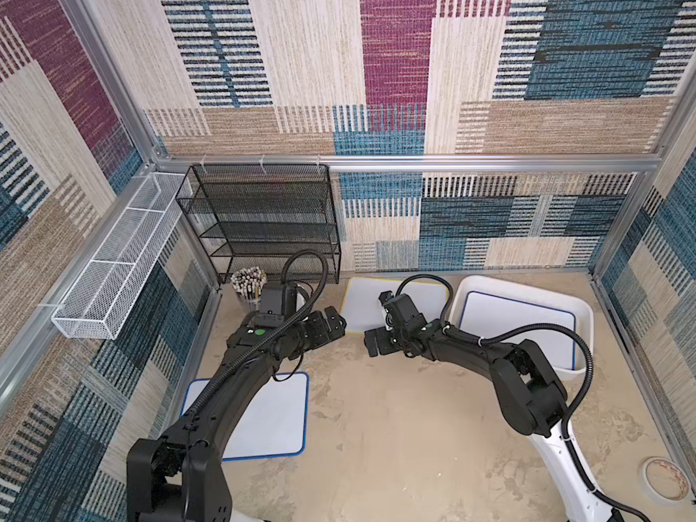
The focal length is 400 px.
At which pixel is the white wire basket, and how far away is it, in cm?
(98, 304), 71.4 cm
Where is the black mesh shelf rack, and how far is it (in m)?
(277, 218), 1.108 m
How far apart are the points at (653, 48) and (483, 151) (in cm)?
37.1
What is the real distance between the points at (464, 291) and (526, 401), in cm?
54.1
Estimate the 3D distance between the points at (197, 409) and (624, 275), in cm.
114.3
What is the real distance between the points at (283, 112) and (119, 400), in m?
0.707
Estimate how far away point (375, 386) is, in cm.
100.6
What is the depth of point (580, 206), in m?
1.103
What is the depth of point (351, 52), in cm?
78.7
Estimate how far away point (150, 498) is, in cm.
42.9
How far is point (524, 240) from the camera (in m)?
1.200
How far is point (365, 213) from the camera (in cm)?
110.9
